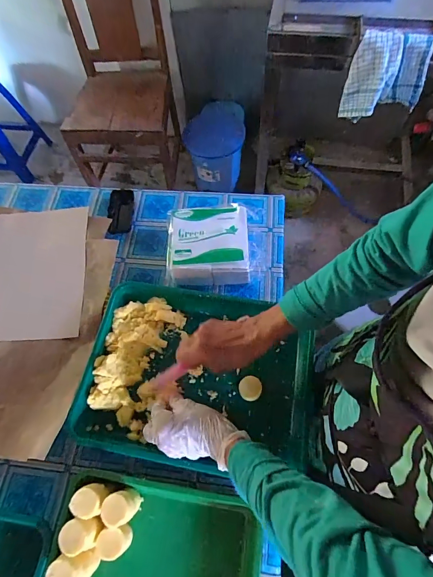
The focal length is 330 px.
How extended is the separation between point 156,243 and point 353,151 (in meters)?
1.167

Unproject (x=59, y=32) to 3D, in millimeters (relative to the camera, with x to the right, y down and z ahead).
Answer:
(-815, -1334, 1713)

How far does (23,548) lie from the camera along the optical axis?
0.482 m

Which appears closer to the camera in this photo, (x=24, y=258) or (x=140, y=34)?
(x=24, y=258)

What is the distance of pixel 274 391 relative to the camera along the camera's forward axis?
537 millimetres

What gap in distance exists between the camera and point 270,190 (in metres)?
1.418

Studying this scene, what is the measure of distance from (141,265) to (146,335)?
155 mm

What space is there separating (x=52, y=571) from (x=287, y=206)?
1368 mm

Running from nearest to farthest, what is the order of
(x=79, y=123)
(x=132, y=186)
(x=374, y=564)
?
(x=374, y=564)
(x=79, y=123)
(x=132, y=186)

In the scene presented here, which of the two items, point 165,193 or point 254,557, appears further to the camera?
point 165,193

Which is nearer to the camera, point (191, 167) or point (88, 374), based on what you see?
point (88, 374)

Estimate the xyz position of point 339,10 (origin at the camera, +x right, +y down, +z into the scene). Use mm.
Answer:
(331, -747, 886)

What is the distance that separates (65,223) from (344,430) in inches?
23.55

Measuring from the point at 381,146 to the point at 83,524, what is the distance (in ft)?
5.293

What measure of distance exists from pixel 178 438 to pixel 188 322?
0.209m

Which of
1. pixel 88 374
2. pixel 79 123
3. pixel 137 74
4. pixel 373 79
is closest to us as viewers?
pixel 88 374

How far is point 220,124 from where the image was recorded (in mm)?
1306

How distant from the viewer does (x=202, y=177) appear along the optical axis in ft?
4.862

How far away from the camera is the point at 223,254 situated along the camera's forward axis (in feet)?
1.924

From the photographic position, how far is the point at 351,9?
0.886 meters

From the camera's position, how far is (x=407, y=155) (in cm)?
136.6

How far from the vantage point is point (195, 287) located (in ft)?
2.046

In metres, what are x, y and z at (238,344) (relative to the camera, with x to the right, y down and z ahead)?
(0.031, 0.077, 0.456)
